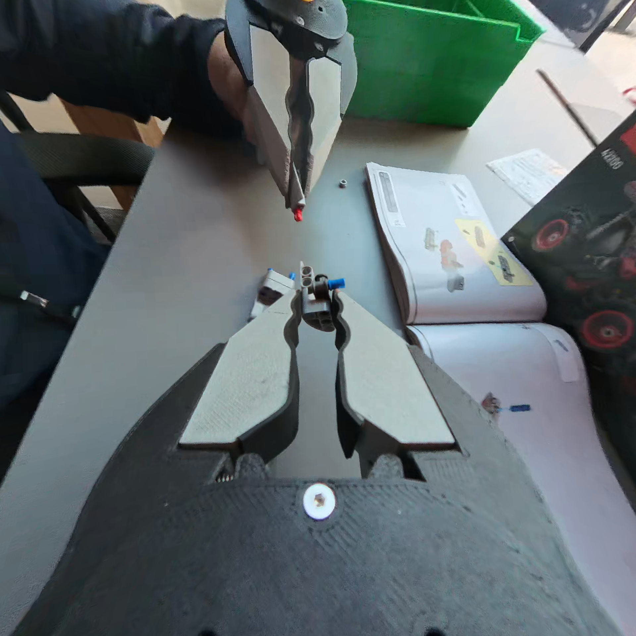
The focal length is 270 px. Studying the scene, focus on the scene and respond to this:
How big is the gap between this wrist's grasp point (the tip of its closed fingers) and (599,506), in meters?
0.230

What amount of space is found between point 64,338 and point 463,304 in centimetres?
33.8

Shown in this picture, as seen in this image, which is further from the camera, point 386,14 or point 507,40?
point 507,40

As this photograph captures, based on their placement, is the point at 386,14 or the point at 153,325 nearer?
the point at 153,325

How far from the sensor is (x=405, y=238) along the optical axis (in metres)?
0.245

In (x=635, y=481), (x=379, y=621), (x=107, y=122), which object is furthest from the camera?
(x=107, y=122)

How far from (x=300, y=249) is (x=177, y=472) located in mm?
201

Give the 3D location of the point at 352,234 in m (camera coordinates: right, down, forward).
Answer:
(0.033, -0.079, 0.253)

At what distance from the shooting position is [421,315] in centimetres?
20.9

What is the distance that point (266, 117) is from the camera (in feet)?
0.542

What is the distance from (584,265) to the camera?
20.3 cm

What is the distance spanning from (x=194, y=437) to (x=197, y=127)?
0.346m

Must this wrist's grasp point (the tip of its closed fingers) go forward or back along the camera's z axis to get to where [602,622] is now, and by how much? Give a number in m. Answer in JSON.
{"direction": "back", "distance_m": 0.113}

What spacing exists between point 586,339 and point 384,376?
8.74 inches

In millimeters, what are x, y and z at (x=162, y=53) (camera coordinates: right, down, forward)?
(-150, -256, 258)

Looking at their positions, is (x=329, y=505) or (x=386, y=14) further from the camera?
(x=386, y=14)

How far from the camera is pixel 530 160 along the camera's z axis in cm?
36.0

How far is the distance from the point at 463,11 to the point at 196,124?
42.0 cm

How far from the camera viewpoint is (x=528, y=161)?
1.178 ft

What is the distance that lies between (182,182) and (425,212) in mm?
240

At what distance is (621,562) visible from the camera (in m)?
0.161

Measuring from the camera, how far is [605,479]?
0.182 meters

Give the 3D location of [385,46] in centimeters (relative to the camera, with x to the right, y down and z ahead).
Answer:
(7.0, -28.2, 27.6)

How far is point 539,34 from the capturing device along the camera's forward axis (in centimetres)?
28.3

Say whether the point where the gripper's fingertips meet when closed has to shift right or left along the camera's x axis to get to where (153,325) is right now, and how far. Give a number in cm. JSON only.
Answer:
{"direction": "left", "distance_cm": 11.4}

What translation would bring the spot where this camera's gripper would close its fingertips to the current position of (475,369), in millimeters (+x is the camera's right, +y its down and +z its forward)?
(112, 51, 37)

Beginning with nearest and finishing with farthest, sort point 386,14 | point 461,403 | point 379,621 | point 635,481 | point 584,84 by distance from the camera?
point 379,621 → point 461,403 → point 635,481 → point 386,14 → point 584,84
